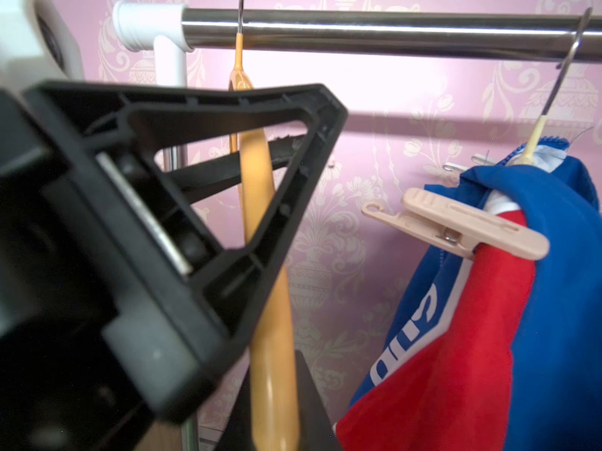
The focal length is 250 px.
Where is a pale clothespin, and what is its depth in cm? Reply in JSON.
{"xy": [443, 221], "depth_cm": 13.2}
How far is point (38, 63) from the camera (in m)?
0.09
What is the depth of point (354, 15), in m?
0.16
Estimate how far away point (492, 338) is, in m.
0.11
